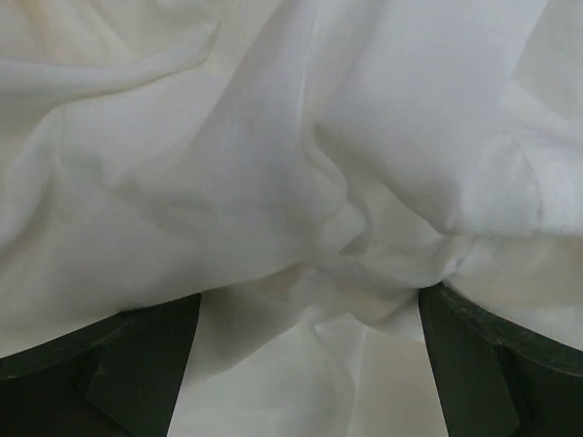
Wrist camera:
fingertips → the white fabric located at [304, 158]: 0.068 meters.
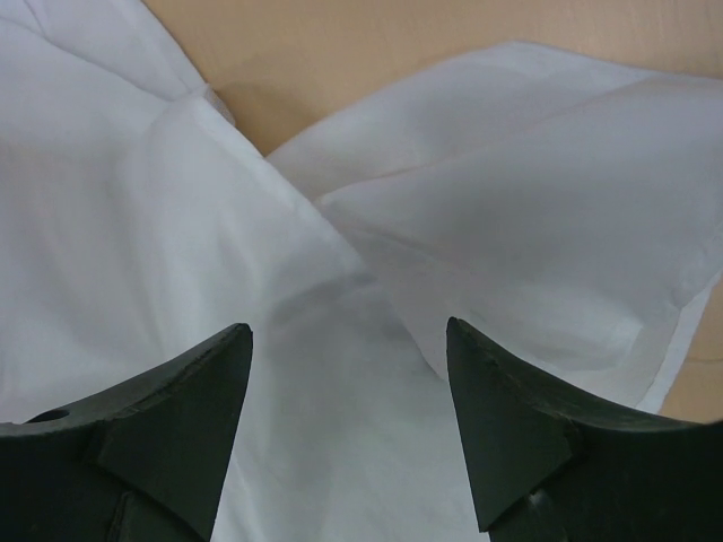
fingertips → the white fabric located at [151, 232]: 0.117 meters.
